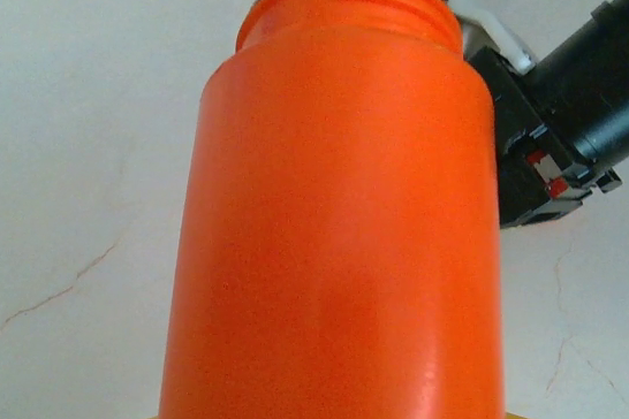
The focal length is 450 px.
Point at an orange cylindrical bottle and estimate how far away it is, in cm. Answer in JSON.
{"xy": [332, 408], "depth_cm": 5.3}
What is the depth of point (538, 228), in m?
0.303
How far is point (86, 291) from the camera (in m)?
0.230
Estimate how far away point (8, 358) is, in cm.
21.0
